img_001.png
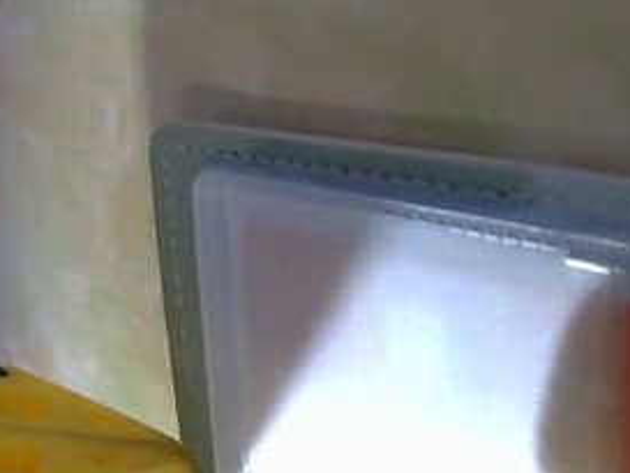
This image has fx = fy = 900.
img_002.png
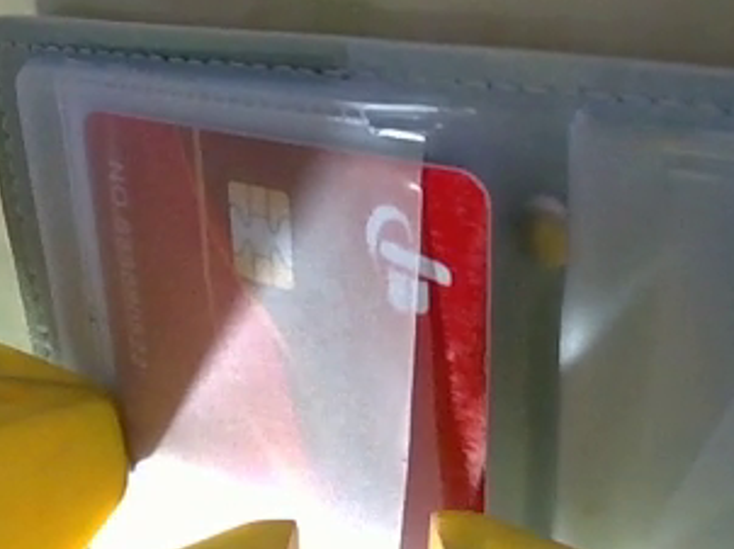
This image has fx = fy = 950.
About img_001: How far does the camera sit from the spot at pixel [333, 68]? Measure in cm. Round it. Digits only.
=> 11
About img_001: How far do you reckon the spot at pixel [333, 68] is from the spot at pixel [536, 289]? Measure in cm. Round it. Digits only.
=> 4
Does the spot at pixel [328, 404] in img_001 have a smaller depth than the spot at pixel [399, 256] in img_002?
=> No
